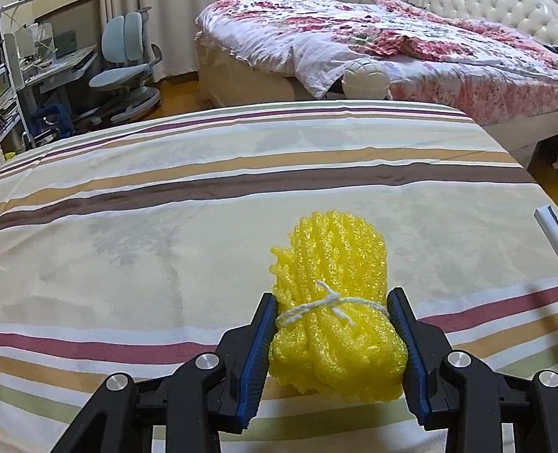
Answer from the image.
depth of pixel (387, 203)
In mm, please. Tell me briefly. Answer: Roughly 226 mm from the viewpoint.
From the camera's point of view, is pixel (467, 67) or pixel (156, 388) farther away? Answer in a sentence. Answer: That's pixel (467, 67).
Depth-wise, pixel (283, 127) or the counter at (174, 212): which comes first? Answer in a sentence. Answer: The counter at (174, 212) is the nearer one.
